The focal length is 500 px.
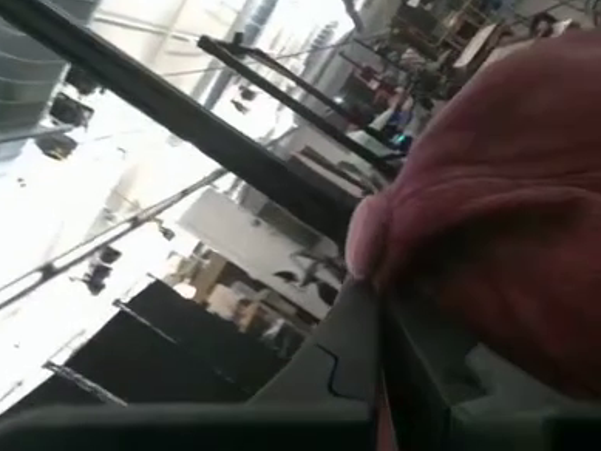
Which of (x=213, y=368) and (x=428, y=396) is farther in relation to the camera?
(x=213, y=368)

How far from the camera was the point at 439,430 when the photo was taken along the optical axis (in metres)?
0.064

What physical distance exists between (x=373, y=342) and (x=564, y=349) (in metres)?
0.041

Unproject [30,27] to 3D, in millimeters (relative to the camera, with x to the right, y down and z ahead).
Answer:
(-266, -196, 506)

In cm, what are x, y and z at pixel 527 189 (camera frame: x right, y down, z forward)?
(4.5, -0.7, 9.5)

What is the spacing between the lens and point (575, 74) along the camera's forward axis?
0.332ft

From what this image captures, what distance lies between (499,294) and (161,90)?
0.473 m

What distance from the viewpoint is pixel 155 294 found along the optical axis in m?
2.973

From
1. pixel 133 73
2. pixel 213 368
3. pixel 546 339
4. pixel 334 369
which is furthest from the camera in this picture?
pixel 213 368

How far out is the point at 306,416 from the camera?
0.035 m

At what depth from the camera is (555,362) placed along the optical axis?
0.087 m

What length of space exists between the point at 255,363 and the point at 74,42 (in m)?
2.642

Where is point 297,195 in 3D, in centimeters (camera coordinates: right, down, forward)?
(-0.2, -3.2, 52.8)

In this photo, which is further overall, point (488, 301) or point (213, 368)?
point (213, 368)

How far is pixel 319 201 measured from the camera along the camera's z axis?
530mm

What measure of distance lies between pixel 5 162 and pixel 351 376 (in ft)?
9.576

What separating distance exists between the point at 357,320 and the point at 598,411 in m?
0.045

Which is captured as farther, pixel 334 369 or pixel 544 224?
pixel 544 224

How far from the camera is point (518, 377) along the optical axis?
60 mm

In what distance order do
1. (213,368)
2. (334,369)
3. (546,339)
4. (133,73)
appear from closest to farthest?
(334,369), (546,339), (133,73), (213,368)

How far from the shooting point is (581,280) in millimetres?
88

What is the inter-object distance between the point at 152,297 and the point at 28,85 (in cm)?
126.8

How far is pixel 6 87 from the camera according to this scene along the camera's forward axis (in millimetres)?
2250
